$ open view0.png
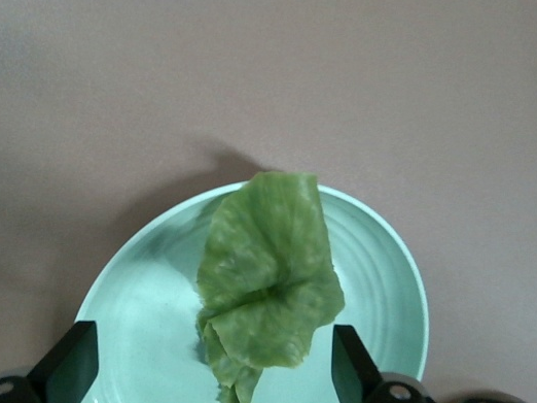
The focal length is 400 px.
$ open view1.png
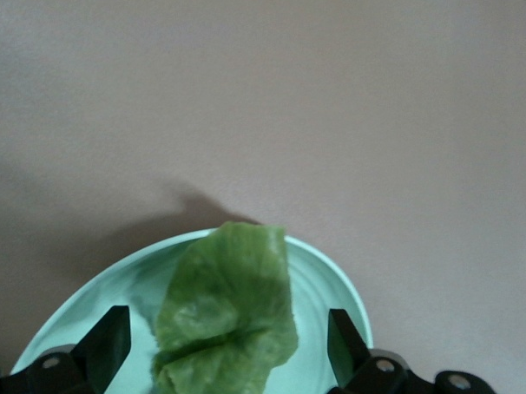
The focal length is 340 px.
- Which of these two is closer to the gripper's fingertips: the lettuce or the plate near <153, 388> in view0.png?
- The lettuce
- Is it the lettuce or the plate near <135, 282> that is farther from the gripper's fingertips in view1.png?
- The plate
